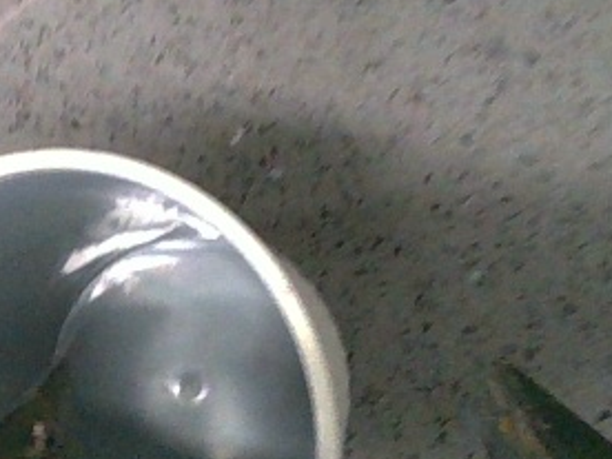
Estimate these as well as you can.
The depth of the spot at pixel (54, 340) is 209mm.
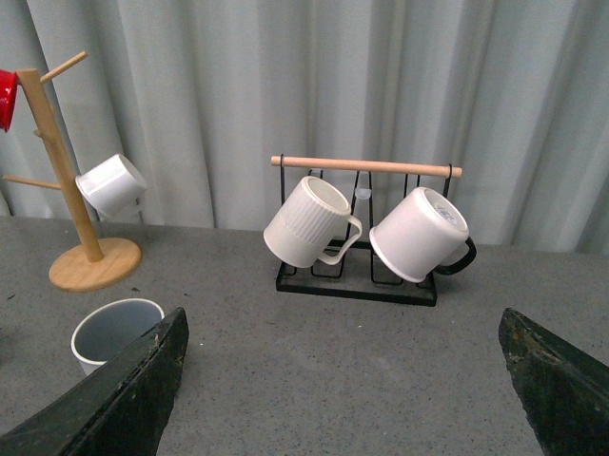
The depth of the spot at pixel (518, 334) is 91mm.
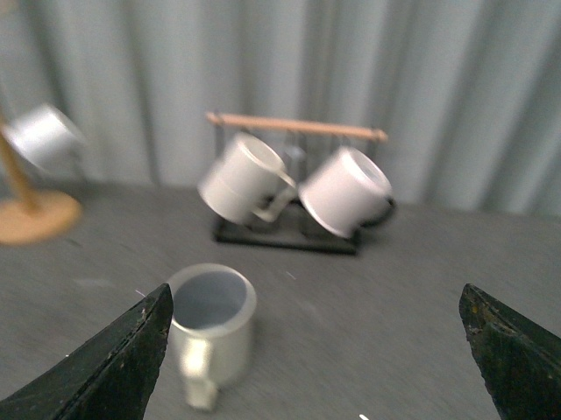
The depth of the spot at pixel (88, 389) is 63mm.
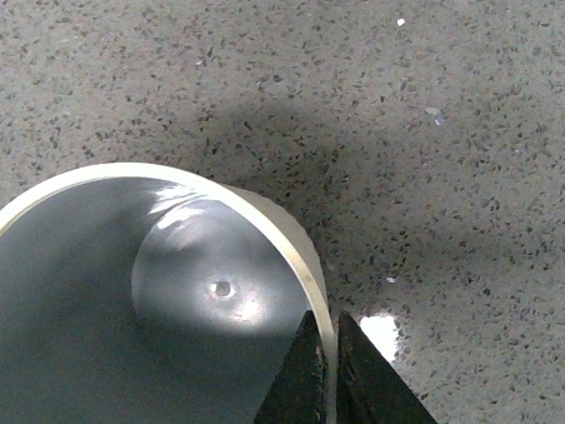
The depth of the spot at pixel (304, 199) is 190mm.
